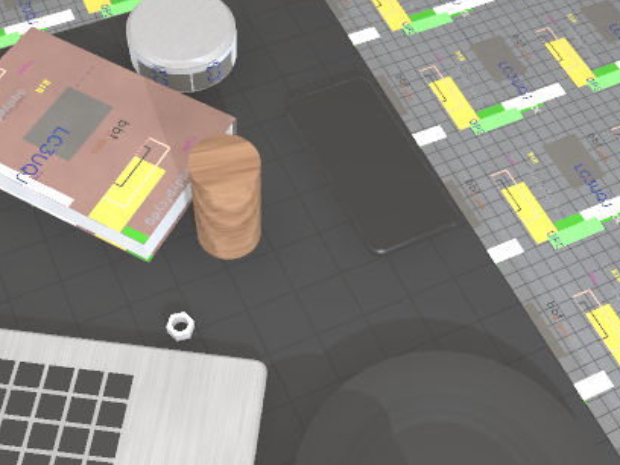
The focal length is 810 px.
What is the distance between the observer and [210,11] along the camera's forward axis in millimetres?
650

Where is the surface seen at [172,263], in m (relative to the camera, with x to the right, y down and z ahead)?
(-0.097, 0.022, 0.571)

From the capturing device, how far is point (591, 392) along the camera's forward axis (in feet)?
4.490

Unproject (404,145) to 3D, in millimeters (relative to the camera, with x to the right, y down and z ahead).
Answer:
(73, -67, 626)

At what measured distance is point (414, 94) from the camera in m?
1.690

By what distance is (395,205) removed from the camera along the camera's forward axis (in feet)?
1.957

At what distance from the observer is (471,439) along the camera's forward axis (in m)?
0.512

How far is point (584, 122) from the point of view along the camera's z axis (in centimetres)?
167.7

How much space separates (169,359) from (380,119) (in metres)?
0.253

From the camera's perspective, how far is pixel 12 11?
5.738 ft

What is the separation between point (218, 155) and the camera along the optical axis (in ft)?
1.701

